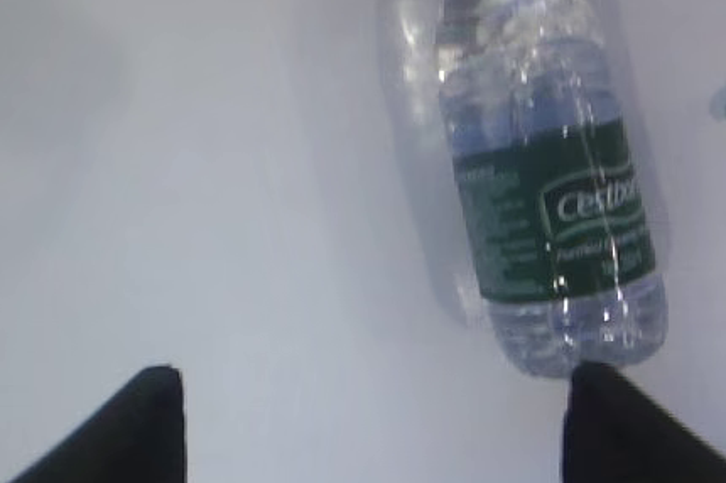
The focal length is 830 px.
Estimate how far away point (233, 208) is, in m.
0.32
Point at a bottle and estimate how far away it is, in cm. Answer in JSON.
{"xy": [563, 250], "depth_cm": 26.4}
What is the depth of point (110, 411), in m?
0.10
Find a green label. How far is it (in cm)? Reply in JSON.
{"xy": [554, 215], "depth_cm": 26.3}
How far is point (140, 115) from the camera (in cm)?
31.8
